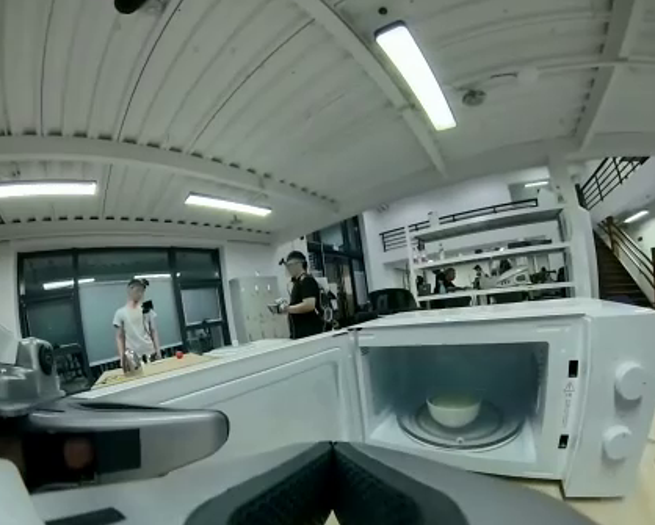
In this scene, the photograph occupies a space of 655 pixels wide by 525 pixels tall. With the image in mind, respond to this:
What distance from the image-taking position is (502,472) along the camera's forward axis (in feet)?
0.683

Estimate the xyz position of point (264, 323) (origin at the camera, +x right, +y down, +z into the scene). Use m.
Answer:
(-1.258, 1.161, 4.466)

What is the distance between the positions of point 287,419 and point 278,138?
112.25 inches

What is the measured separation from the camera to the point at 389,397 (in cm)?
45.7

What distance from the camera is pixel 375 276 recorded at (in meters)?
5.492

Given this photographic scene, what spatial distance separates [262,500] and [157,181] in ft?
11.782

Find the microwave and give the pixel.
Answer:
(605, 370)

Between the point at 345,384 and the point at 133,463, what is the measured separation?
1.069 ft

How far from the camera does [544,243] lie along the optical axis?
90.29 inches

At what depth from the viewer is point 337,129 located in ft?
8.468

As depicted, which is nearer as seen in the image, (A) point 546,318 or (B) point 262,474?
(B) point 262,474

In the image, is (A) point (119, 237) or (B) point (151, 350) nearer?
(B) point (151, 350)

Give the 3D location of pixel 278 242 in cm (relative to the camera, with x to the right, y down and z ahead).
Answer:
(-109.3, -47.1, 535.3)

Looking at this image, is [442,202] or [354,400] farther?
[442,202]

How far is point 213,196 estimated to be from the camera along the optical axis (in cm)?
280.8

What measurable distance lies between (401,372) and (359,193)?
3.986m

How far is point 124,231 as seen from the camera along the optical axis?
3.249 m

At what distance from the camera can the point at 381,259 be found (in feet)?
18.093
